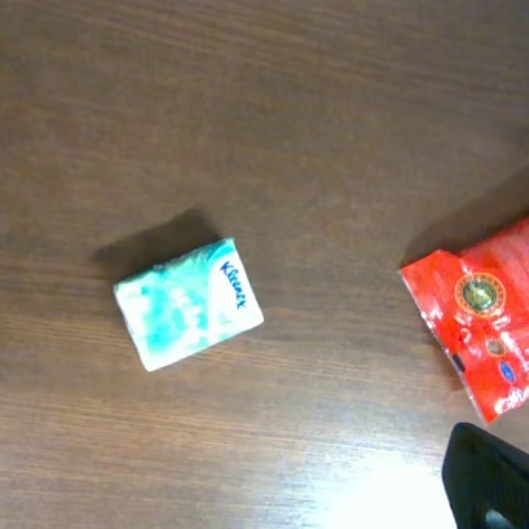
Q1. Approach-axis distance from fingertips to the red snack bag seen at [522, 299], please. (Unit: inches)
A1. about 8.0 inches

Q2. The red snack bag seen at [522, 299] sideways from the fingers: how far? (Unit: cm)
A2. right: 20.0 centimeters

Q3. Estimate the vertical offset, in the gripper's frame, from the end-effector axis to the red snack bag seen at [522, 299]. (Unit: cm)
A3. down: 7.7 centimeters

